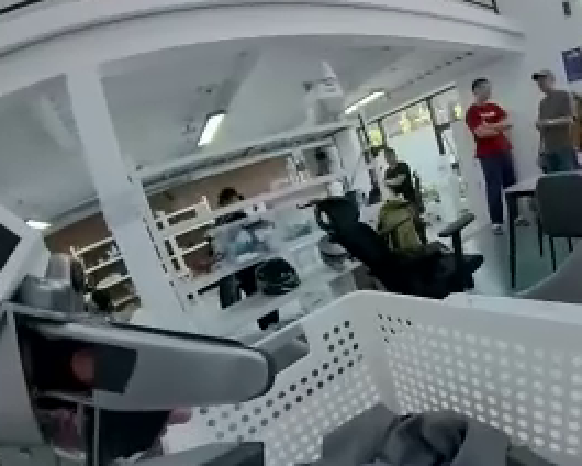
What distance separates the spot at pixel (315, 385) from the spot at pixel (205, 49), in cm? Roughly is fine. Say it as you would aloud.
two hundred eighty-six centimetres

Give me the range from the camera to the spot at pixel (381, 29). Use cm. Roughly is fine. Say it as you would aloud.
three hundred six centimetres

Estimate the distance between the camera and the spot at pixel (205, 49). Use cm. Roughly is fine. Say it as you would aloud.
two hundred fifty-nine centimetres

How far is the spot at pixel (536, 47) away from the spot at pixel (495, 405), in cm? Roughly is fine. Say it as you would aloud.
five hundred seventy-nine centimetres

